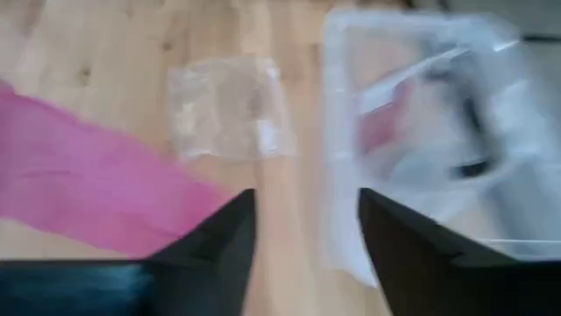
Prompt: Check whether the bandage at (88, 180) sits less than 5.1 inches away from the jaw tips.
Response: no

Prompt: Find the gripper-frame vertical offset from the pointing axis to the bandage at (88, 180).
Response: down: 3.3 inches

